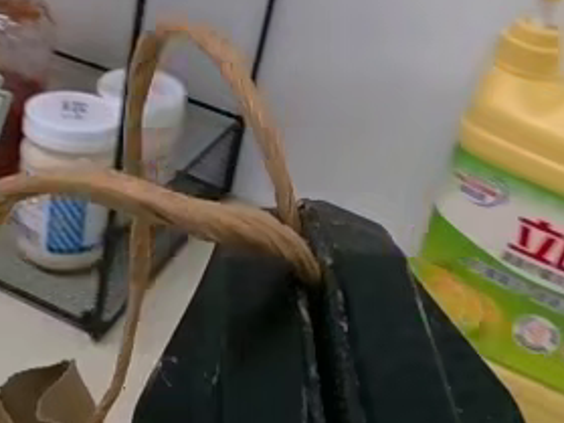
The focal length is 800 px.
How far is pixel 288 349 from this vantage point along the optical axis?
0.069m

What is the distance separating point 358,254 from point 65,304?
0.417m

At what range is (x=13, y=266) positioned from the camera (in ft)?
1.589

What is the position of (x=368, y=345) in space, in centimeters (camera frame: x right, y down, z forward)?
(0.7, 1.1, 6.9)

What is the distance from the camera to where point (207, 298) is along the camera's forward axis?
0.075m

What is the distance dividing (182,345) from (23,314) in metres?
0.414

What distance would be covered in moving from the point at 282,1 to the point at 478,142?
0.189 m

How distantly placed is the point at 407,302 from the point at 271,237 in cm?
1.4

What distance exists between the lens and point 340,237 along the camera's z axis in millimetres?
81

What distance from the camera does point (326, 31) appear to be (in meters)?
0.539

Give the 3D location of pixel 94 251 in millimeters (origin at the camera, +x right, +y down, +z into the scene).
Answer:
(-115, 24, 484)

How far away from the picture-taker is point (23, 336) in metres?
0.442

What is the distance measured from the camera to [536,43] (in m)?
0.408

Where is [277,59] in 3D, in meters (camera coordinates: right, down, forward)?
(-0.003, -0.108, 0.559)

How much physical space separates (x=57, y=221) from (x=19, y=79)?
0.293 feet

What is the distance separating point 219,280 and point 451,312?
400mm

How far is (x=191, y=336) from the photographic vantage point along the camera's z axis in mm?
71

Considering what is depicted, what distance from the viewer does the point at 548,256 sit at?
1.372ft
